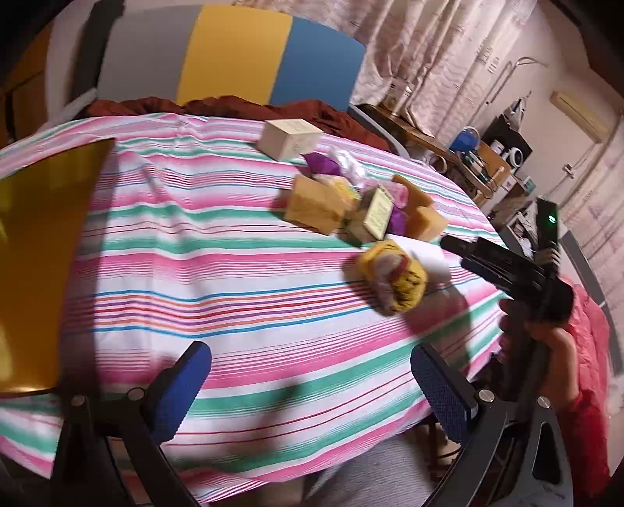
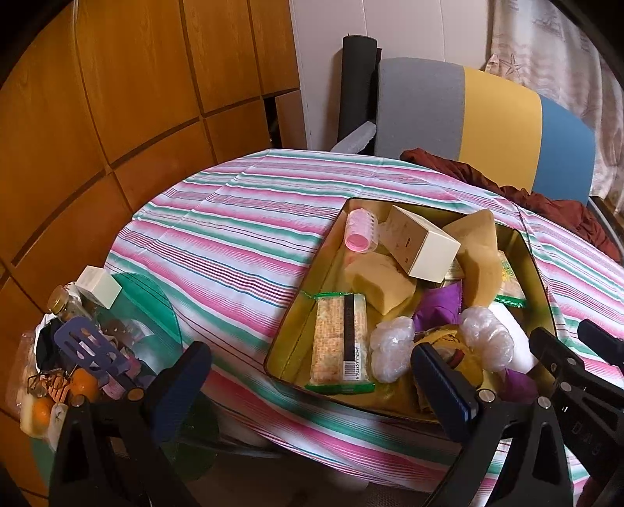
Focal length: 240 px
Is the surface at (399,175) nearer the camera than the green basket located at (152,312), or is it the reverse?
The green basket located at (152,312).

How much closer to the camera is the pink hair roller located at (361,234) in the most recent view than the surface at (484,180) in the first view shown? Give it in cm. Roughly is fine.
107 centimeters.

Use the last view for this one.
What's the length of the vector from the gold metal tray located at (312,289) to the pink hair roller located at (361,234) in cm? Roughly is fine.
11 centimeters.

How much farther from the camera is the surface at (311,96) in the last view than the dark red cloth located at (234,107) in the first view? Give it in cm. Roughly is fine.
73 centimeters.

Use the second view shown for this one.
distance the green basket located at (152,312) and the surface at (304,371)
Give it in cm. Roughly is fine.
24 centimeters.

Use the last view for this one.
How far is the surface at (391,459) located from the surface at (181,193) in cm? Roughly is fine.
68 centimeters.

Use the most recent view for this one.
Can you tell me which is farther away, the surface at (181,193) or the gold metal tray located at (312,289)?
The surface at (181,193).

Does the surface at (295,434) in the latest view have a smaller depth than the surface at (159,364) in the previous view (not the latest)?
No.

